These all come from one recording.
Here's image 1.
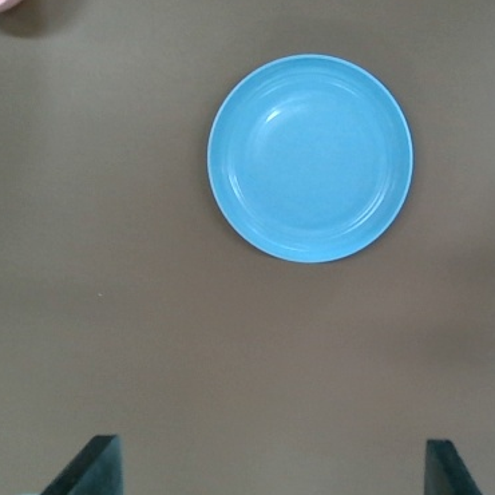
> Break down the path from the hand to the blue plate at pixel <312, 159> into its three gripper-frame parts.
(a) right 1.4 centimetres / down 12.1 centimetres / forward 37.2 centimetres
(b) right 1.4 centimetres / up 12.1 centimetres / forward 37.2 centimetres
(b)
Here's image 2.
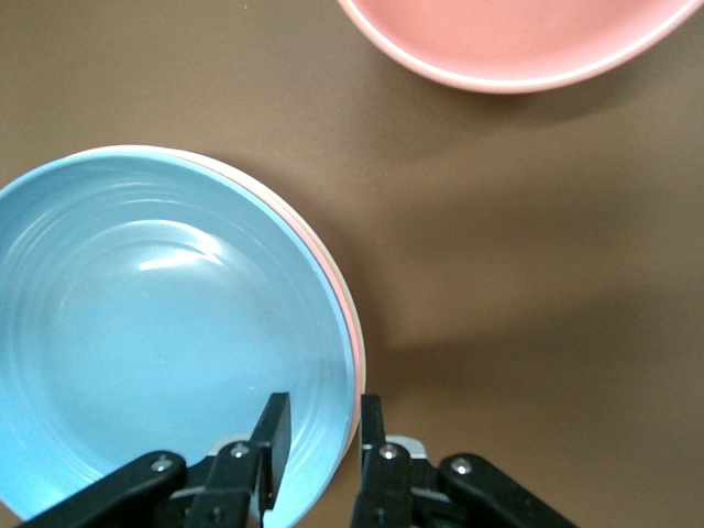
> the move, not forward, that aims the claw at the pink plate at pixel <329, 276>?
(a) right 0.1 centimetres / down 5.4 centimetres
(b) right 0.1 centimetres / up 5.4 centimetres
(b)
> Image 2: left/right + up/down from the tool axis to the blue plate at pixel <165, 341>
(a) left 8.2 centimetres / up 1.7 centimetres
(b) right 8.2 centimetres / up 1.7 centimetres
(a)
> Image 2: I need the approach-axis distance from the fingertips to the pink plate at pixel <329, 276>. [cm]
1.4 centimetres.
